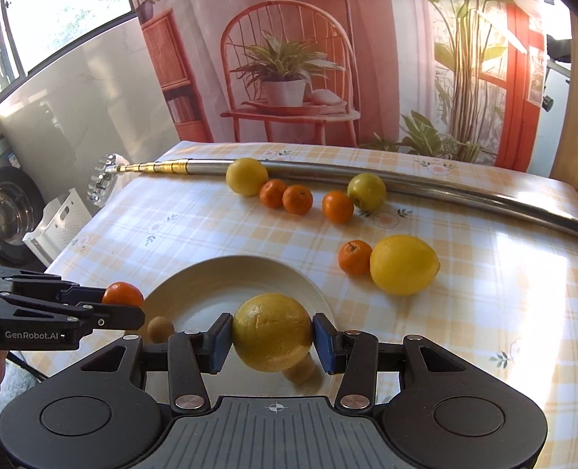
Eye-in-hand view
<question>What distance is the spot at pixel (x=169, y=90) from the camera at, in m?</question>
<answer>0.890</answer>
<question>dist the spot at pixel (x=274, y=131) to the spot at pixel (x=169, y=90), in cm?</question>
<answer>45.1</answer>
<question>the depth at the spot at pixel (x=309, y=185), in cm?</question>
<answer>39.9</answer>
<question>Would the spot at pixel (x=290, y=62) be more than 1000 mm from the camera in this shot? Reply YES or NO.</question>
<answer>NO</answer>
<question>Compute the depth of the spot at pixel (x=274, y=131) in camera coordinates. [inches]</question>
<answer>34.2</answer>
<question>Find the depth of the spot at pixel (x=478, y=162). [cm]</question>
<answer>60.3</answer>
